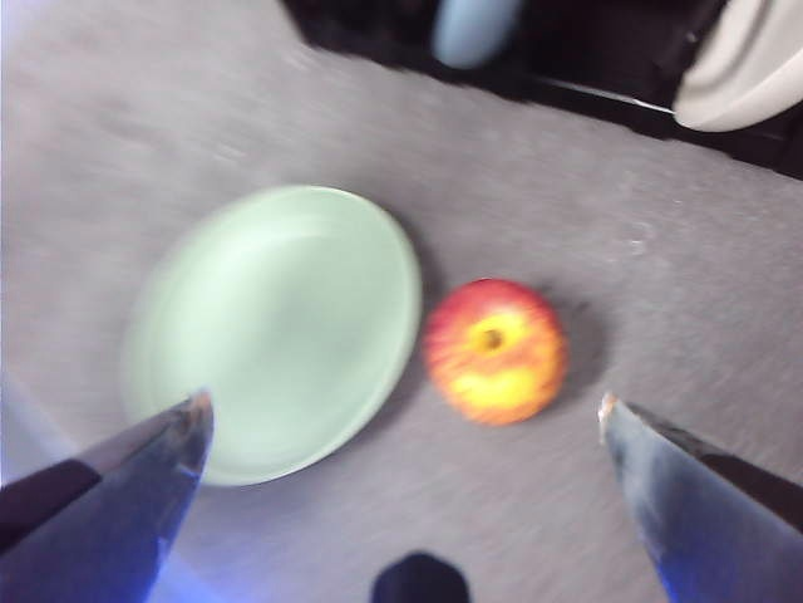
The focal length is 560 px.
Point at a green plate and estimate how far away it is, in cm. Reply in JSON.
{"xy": [282, 308], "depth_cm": 38.8}
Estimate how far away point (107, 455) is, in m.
0.096
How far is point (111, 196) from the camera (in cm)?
49.2
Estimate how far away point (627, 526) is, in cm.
27.6
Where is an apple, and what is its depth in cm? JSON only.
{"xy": [494, 342], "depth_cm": 27.4}
